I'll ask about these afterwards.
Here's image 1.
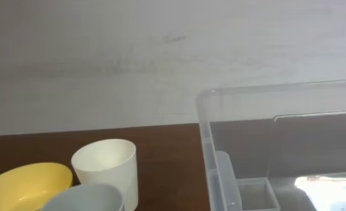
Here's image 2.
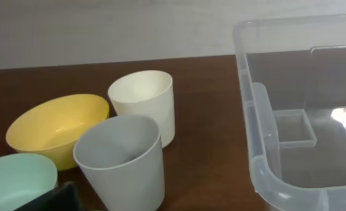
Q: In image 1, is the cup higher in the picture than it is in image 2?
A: no
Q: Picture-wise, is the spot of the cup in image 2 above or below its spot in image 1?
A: above
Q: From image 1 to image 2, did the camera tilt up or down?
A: down
